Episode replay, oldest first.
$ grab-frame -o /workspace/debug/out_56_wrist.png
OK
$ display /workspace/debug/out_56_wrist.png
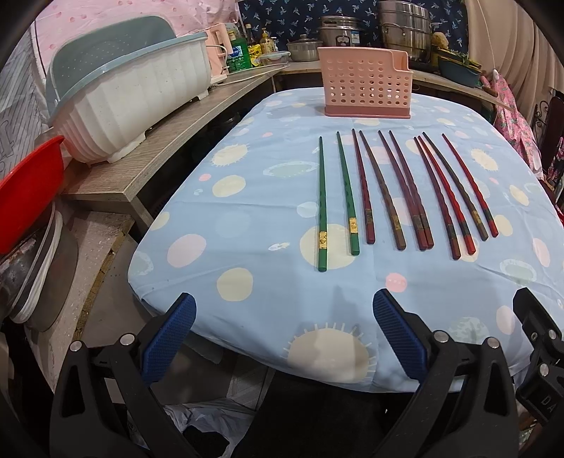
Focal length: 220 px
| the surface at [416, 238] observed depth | 18 cm |
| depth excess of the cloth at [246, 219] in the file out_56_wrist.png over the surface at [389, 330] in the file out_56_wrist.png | 15 cm |
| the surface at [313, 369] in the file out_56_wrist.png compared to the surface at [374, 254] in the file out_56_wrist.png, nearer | The surface at [313, 369] in the file out_56_wrist.png |
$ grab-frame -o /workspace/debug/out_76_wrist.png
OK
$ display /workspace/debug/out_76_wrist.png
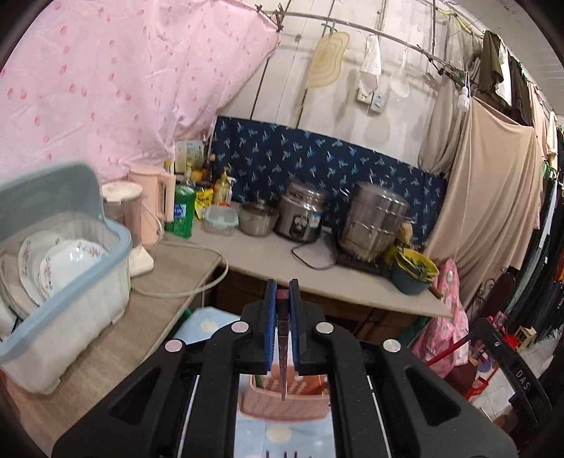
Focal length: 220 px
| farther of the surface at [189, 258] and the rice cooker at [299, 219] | The rice cooker at [299, 219] |
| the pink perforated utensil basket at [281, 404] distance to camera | 27 cm |
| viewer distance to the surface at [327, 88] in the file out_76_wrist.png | 107 cm |
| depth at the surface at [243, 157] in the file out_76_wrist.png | 119 cm |
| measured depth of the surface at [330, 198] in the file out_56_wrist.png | 24 cm |
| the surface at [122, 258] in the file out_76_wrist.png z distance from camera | 30 cm |
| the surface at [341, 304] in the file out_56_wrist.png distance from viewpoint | 16 cm |
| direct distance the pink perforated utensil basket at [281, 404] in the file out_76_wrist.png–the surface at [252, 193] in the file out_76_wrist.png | 114 cm |
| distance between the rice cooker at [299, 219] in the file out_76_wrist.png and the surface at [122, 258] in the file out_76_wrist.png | 76 cm |
